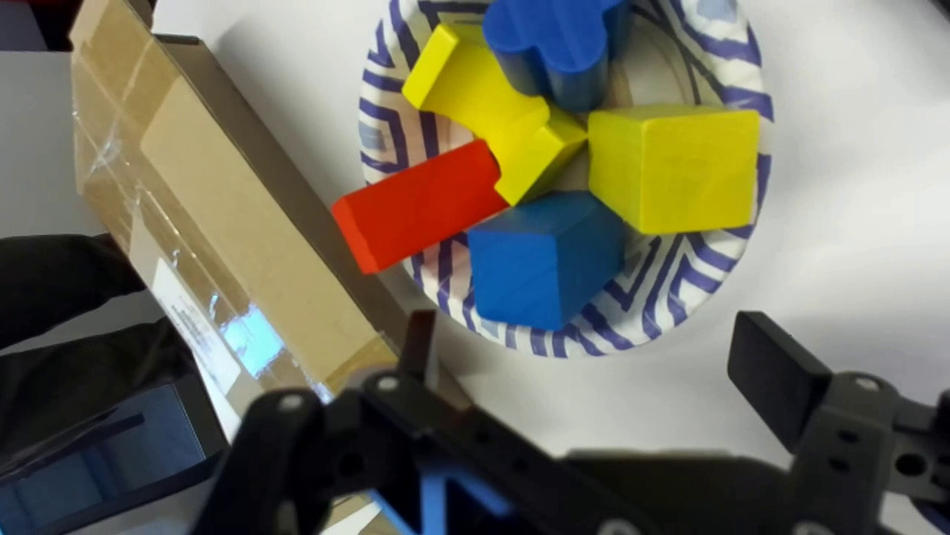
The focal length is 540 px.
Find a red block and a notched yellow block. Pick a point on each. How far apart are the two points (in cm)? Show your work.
Red block: pixel (422, 205), depth ≈ 18.9 cm
Notched yellow block: pixel (482, 85), depth ≈ 18.9 cm
Difference in the image plane ≈ 4.7 cm
Depth difference = 18.9 - 18.9 = 0.0 cm
Straight-line distance = sqrt(difference in the image plane^2 + depth difference^2) = sqrt(4.7^2 + 0.0^2) = 4.7 cm
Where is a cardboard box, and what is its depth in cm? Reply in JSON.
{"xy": [223, 200], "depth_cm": 23.5}
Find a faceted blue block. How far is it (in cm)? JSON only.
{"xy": [545, 256], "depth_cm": 15.1}
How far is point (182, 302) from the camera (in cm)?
29.9
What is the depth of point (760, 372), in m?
0.144
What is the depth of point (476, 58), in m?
0.184
